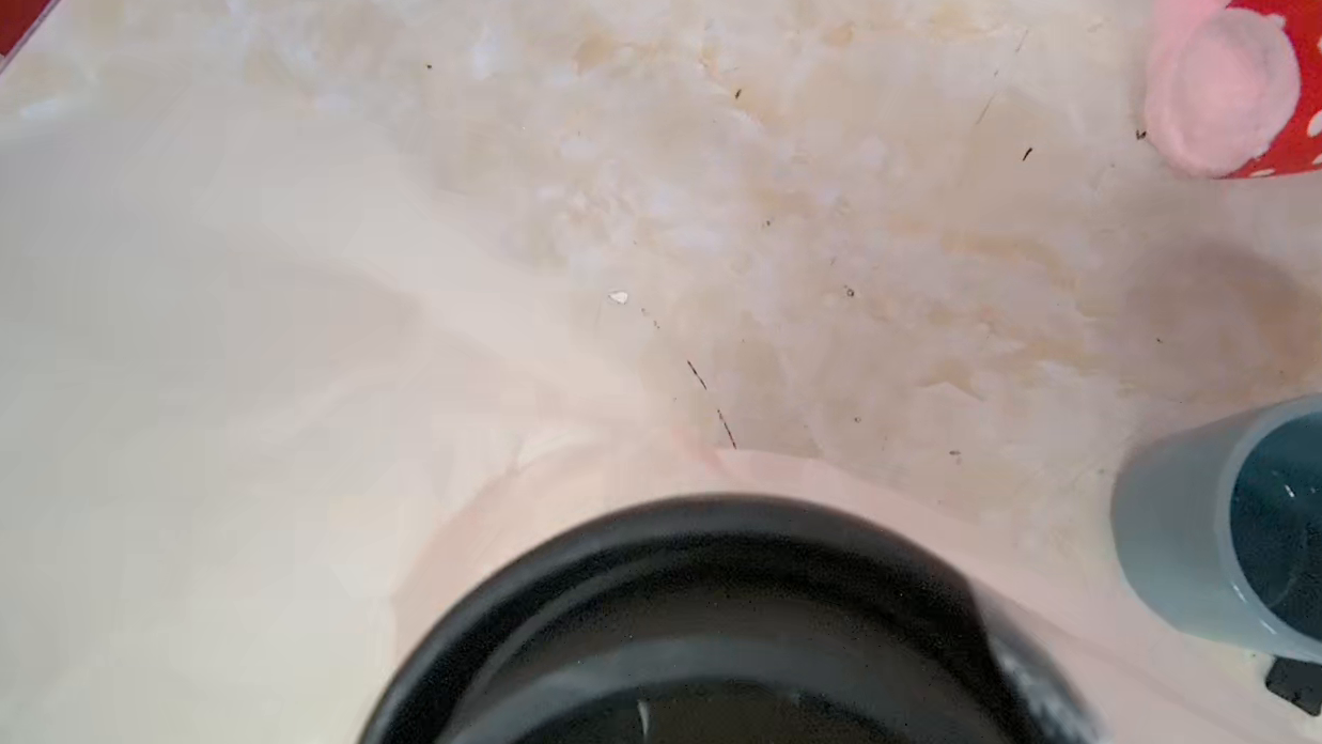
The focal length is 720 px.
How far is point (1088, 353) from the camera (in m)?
0.30
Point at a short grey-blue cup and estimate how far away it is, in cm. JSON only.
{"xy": [1300, 536], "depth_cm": 26.9}
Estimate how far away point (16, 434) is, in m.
0.33
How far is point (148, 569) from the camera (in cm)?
31.5
